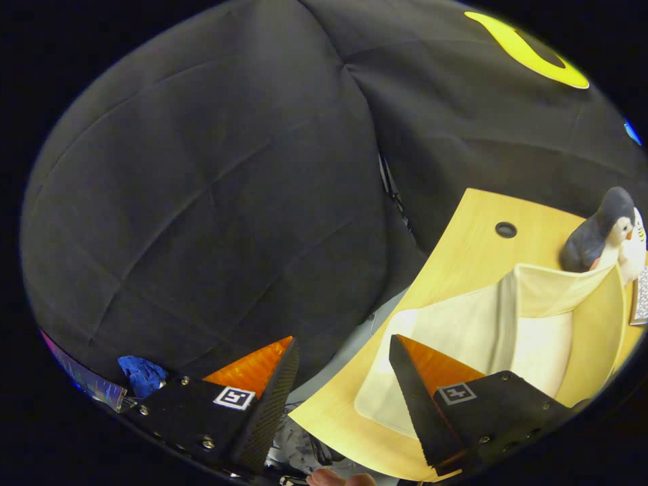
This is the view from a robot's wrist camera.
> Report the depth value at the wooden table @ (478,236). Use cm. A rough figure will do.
41cm or so.
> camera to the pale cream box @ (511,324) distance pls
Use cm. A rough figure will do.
Roughly 15cm from the viewpoint.
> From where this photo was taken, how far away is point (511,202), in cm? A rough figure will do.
42cm.
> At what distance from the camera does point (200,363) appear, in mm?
Somewhere near 550mm.
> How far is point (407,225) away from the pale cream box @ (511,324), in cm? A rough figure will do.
Roughly 87cm in a straight line.
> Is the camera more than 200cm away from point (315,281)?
no
